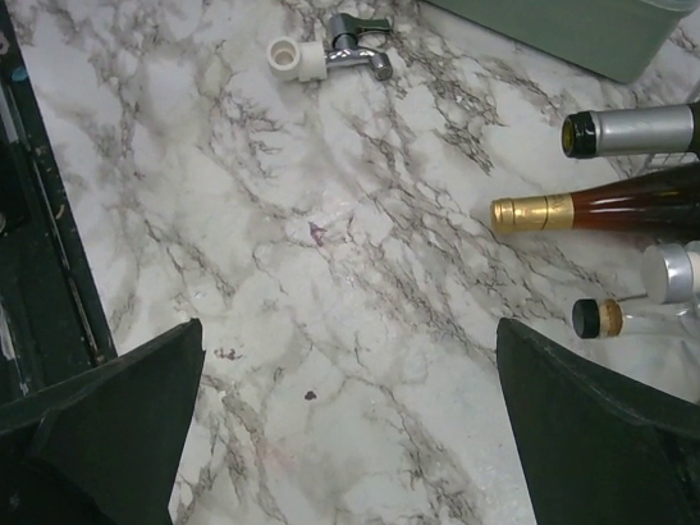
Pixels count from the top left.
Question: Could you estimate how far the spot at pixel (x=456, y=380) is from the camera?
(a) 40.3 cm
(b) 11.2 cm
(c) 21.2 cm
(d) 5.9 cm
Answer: a

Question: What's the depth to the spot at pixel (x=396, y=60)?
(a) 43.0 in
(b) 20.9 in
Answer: b

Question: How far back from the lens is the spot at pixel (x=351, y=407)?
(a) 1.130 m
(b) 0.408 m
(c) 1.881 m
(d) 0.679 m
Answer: b

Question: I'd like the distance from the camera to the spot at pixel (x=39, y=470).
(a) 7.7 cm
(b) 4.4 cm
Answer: a

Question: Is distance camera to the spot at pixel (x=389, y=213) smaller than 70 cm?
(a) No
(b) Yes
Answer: b

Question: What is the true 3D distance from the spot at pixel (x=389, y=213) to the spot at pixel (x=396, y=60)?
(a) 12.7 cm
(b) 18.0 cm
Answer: b

